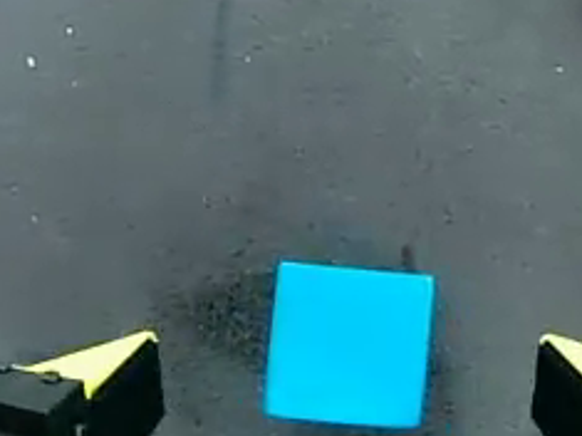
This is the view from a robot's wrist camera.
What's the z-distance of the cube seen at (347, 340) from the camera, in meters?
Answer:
0.094
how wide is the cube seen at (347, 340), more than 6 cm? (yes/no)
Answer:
No
